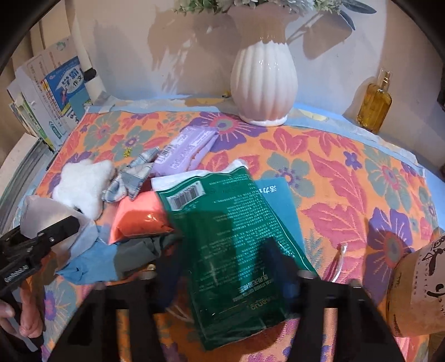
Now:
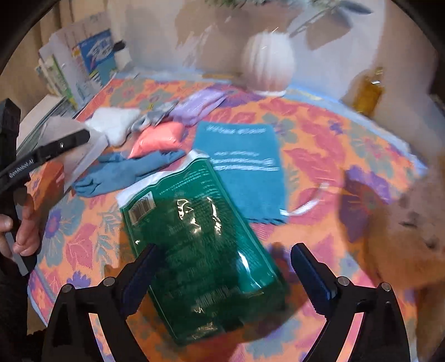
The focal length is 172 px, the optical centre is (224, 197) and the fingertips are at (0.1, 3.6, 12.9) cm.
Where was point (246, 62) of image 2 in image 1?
[238, 84]
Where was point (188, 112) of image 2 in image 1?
[174, 167]
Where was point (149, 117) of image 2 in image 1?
[124, 183]
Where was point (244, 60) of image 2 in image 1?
[236, 81]
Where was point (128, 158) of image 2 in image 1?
[110, 243]
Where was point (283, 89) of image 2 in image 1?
[285, 114]
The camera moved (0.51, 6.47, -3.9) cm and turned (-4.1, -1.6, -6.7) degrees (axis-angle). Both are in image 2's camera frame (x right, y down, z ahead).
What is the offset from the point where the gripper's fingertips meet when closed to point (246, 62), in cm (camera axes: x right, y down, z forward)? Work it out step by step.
Match in image 1: (238, 84)
Lens distortion: too large to triangulate
Depth ~ 20.8 cm
Right of the camera ~ 3.4 cm
Down from the camera ~ -21.2 cm
From the fingertips = (right, down, depth) - fingertips = (3.4, -21.2, 20.8) - (0.1, 3.6, 12.9) = (3.3, -24.8, 7.9) cm
Is that point where the fingertips would close? no
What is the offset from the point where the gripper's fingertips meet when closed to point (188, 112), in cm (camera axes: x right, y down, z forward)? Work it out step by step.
Match in image 1: (174, 167)
Lens distortion: too large to triangulate
Depth ~ 19.7 cm
Right of the camera ~ -4.5 cm
Down from the camera ~ -10.9 cm
From the fingertips = (right, down, depth) - fingertips = (-4.5, -10.9, 19.7) - (0.1, 3.6, 12.9) = (-4.6, -14.5, 6.8) cm
Is that point where the fingertips would close? no
